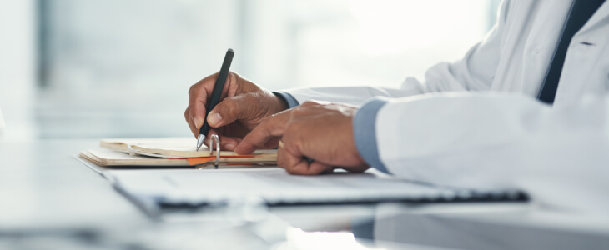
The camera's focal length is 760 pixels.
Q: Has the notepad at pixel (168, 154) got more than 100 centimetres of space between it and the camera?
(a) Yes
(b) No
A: (b)
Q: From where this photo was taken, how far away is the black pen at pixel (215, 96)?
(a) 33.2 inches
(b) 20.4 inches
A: (a)
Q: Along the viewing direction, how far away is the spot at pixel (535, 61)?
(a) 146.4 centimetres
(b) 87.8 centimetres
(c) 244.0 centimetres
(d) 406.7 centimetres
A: (b)
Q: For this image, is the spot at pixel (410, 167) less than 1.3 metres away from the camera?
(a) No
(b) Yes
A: (b)
